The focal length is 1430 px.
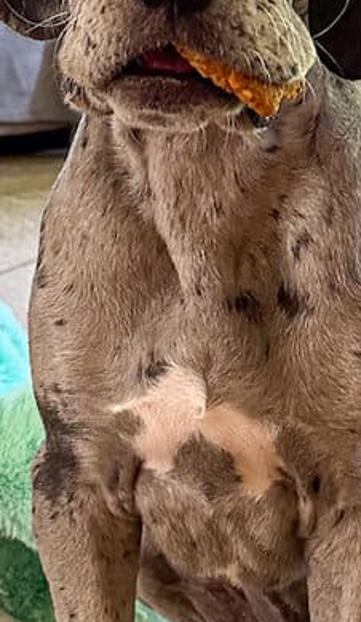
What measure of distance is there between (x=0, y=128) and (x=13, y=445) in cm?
352

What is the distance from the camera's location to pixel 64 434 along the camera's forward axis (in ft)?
4.68

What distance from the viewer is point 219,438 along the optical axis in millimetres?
1383

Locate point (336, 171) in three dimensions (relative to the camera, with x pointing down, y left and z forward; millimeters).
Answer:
(-133, -149, 1366)

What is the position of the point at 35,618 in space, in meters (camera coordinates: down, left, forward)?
(0.41, 0.19, 1.89)

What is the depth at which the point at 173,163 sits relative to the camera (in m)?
1.37

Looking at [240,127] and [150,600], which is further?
[150,600]

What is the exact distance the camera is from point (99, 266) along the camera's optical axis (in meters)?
1.39

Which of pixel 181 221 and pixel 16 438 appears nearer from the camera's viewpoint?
pixel 181 221

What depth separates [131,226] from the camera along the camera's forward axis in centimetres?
139

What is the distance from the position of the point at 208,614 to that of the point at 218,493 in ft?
0.97

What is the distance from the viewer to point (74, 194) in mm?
1443

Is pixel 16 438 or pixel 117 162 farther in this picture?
pixel 16 438

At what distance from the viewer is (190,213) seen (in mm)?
1365

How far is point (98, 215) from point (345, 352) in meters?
0.28

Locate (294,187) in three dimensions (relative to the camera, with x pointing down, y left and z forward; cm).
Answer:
(-12, -11, 136)

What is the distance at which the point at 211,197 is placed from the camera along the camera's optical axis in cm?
136

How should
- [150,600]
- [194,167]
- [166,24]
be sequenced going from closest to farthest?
[166,24], [194,167], [150,600]

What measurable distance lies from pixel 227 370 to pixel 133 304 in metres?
0.11

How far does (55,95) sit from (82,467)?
4009 mm

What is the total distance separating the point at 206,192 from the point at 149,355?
165 millimetres

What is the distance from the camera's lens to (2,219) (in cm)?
432

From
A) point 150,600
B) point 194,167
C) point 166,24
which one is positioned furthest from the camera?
point 150,600
